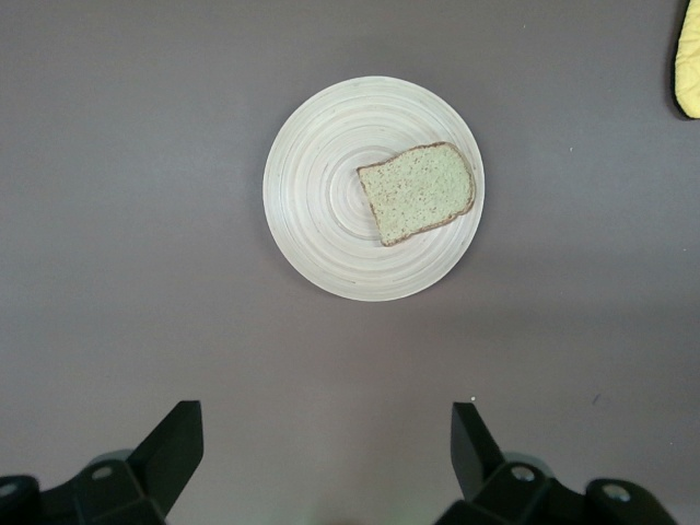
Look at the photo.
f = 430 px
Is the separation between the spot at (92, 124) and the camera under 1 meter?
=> yes
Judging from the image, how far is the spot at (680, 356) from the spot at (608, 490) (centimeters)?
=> 69.3
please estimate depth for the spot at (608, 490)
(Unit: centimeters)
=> 9.7
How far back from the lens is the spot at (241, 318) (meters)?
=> 0.652
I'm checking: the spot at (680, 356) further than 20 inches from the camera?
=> yes
